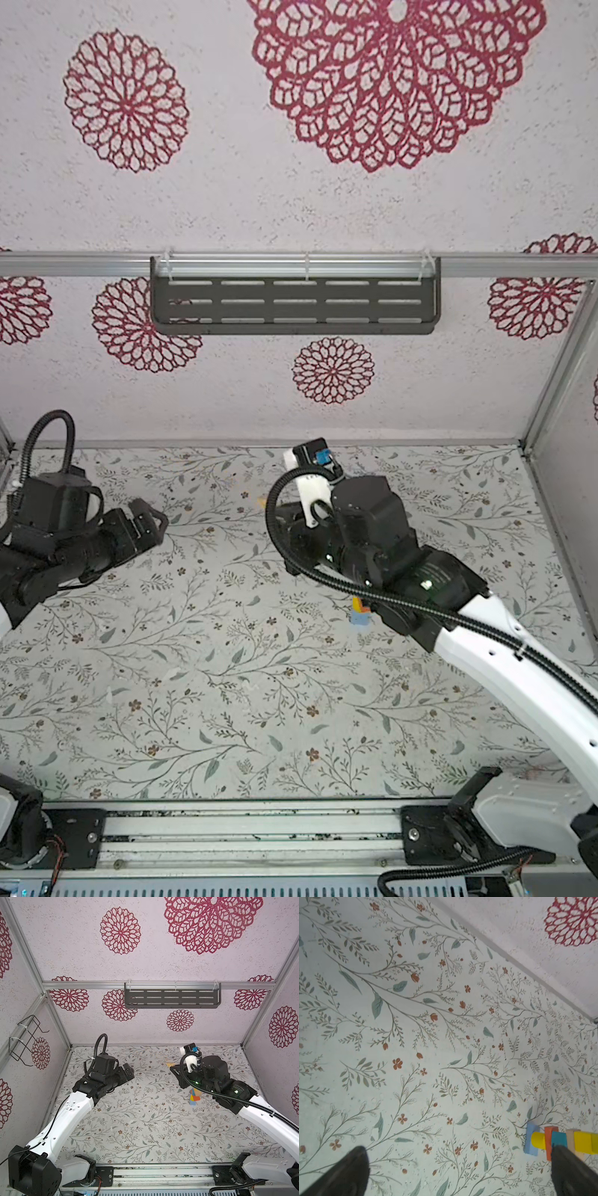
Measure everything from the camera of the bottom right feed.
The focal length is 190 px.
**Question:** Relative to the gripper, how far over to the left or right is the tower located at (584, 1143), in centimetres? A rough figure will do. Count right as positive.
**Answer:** +22

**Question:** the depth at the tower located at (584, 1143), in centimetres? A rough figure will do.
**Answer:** 34

